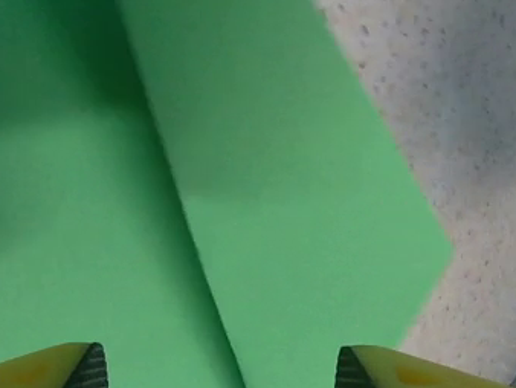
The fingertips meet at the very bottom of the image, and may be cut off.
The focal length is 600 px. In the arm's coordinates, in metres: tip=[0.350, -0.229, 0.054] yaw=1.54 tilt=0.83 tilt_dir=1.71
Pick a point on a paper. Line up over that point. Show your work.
Paper: pixel (61, 239)
Going straight down, the gripper lands at: (68, 275)
Error right in the picture: about 0.000 m
Error up in the picture: about 0.009 m
Picture right, in the arm's axes = (cos(yaw), sin(yaw)) = (cos(1.54), sin(1.54)) = (0.031, 1.000)
Picture up, in the arm's axes = (-sin(yaw), cos(yaw)) = (-1.000, 0.031)
Move = error right * picture right + error up * picture up = 0.000 * (0.031, 1.000) + 0.009 * (-1.000, 0.031) = (-0.009, 0.000) m
New position = tip + move = (0.350, -0.229) + (-0.009, 0.000) = (0.341, -0.229) m
Length of the move = sqrt((-0.009)^2 + 0.000^2) = 0.009 m
Lined up to begin with (within 0.02 m)? 0.009 < 0.02, so yes
